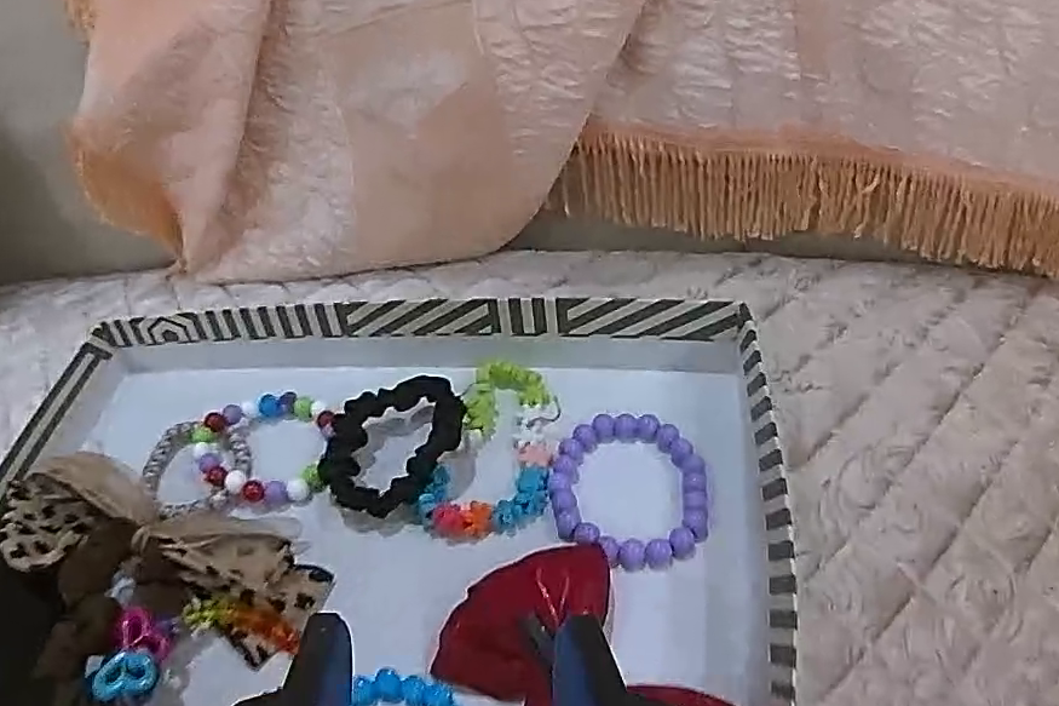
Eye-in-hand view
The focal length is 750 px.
Between the black scrunchie at 350,451 and the red velvet bow at 507,620, which is at greater depth?
=> black scrunchie
What does the black scrunchie at 350,451 measure across? Give it in millimetres. Number only.
=> 63
In this picture, how far from the camera is the striped-rim tray at 435,317? Give it in millimetres. Number only.
=> 329
